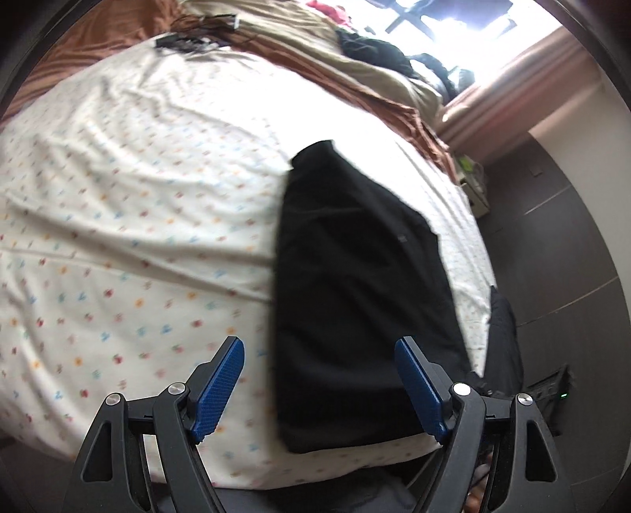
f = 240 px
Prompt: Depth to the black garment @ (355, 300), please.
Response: The depth is 7.8 inches.

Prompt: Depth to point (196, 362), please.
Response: The depth is 6.4 inches.

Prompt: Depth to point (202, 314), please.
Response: The depth is 7.2 inches.

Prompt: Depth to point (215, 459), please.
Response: The depth is 5.2 inches.

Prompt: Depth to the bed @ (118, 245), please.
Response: The depth is 6.0 inches.

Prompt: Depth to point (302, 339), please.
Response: The depth is 7.3 inches.

